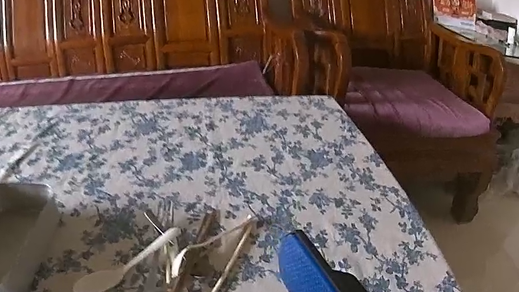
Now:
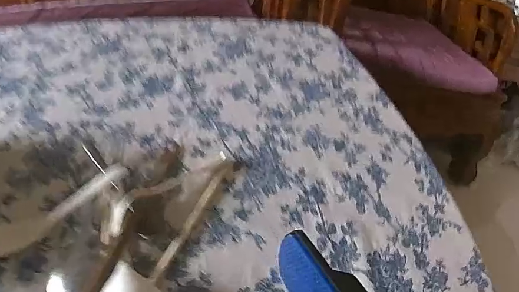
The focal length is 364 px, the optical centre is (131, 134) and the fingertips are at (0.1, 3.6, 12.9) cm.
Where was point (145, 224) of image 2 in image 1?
[196, 268]
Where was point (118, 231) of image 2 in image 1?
[177, 273]
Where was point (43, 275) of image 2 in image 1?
out of view
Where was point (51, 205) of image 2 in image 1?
[123, 258]
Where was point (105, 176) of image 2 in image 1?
[162, 235]
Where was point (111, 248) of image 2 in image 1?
[173, 286]
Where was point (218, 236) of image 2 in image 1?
[249, 274]
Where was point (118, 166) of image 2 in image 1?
[171, 228]
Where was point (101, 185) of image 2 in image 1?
[160, 242]
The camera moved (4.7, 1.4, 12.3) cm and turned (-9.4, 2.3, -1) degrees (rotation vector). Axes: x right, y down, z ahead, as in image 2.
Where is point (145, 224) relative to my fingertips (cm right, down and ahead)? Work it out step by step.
In image 1: (196, 268)
Lens distortion: too large to triangulate
Depth by eye ≈ 31.9 cm
Right of the camera = (x - centre x) × depth / focal length = (145 - 131) × 31.9 / 364 = 1.2 cm
Down from the camera = (y - centre y) × depth / focal length = (224 - 134) × 31.9 / 364 = 7.9 cm
From the fingertips = (right, down, depth) - fingertips = (1.2, 7.9, 31.9) - (0.1, 3.6, 12.9) = (1.1, 4.3, 19.0) cm
Would the fingertips close on that exact spot? no
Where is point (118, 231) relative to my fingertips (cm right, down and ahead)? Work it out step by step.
In image 1: (177, 273)
Lens distortion: too large to triangulate
Depth by eye ≈ 30.4 cm
Right of the camera ≈ -1.2 cm
Down from the camera ≈ 8.3 cm
From the fingertips = (right, down, depth) - fingertips = (-1.2, 8.3, 30.4) - (0.1, 3.6, 12.9) = (-1.3, 4.7, 17.5) cm
Would the fingertips close on that exact spot? no
